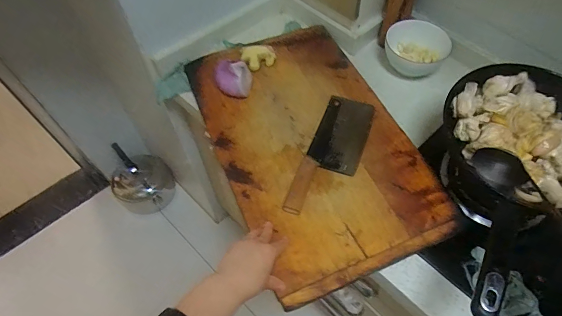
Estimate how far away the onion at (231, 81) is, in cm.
76.0
